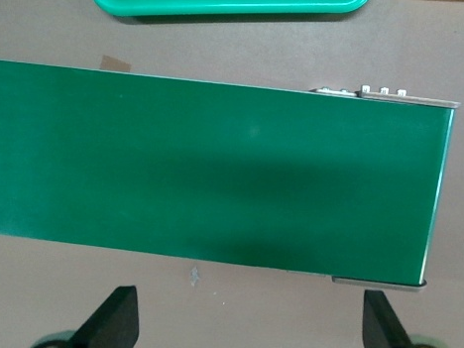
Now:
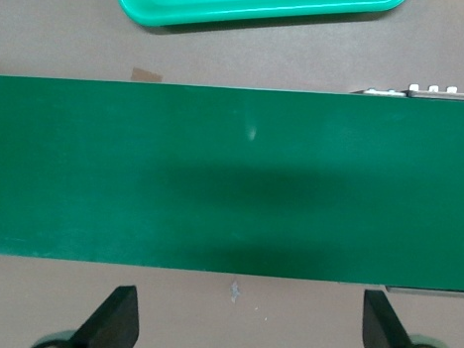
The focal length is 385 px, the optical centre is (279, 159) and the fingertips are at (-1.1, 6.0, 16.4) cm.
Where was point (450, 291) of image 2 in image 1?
[392, 284]
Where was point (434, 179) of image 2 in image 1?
[381, 178]
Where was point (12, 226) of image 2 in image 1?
out of view
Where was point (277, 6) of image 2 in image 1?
[244, 3]
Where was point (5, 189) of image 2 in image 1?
out of view
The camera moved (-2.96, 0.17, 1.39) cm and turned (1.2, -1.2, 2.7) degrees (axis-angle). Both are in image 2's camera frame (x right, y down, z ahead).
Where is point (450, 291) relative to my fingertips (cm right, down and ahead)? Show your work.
In image 1: (392, 284)
Lens distortion: small
Without the rotation = (392, 284) rotated by (-1.2, 1.2, -2.7) degrees = (408, 288)
Parallax in x = 408 - 450 = -42 px
Pixels from centre = 408 - 279 = 129 px
Depth = (focal length * move right - pixels from centre * move ahead) / parallax = (385 * (-2.96) - 129 * 1.39) / (-42) = (-1139.6 - 179.31) / (-42) = -1318.91 / (-42) = 31.4 cm
Right of the camera: about 14.1 cm
Down from the camera: about 10.9 cm
From the fingertips = (right, down, depth) - fingertips = (14.1, 10.9, 31.4) - (-1.1, 6.0, 16.4) = (15.2, 4.9, 15.0) cm
Between the fingers? no
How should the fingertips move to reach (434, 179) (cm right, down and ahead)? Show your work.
In image 1: (381, 178)
Lens distortion: small
Without the rotation = (381, 178) rotated by (-1.2, 1.2, -2.7) degrees = (391, 181)
Parallax in x = 391 - 434 = -43 px
Pixels from centre = 391 - 279 = 112 px
Depth = (focal length * move right - pixels from centre * move ahead) / parallax = (385 * (-2.96) - 112 * 1.39) / (-43) = (-1139.6 - 155.68) / (-43) = -1295.28 / (-43) = 30.1 cm
Right of the camera = (x - centre x) * depth / focal length = (434 - 279) * 30.1 / 385 = 12.1 cm
Down from the camera = (y - centre y) * depth / focal length = (179 - 159) * 30.1 / 385 = 1.6 cm
From the fingertips = (right, down, depth) - fingertips = (12.1, 1.6, 30.1) - (-1.1, 6.0, 16.4) = (13.2, -4.4, 13.7) cm
Between the fingers? no
